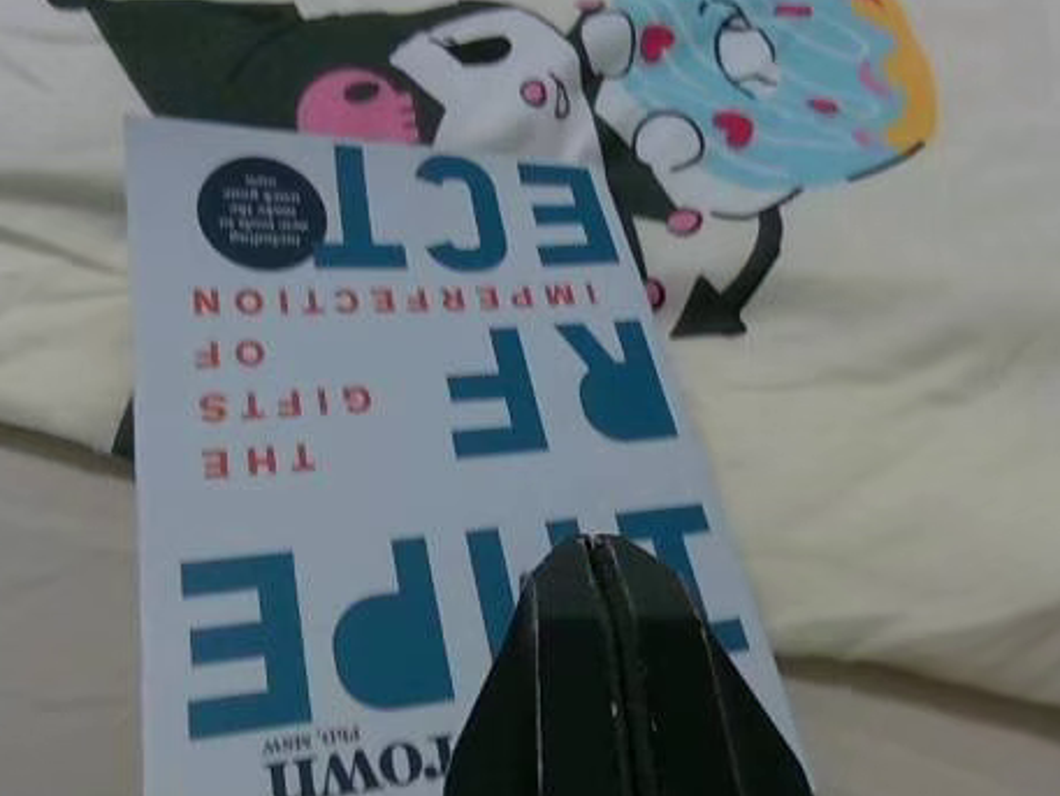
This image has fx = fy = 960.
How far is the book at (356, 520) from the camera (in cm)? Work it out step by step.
Physical size ~ 14.1 cm
Opposite edges: (140, 526), (722, 512)
Apparent size = sqrt((722 - 140)**2 + (526 - 512)**2) = 582 px
Distance from the camera = focal length * physical size / apparent size = 960 * 14.1 / 582 = 23.3 cm
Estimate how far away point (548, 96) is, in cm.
31.0
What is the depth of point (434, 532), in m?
0.229
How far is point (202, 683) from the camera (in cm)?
20.1
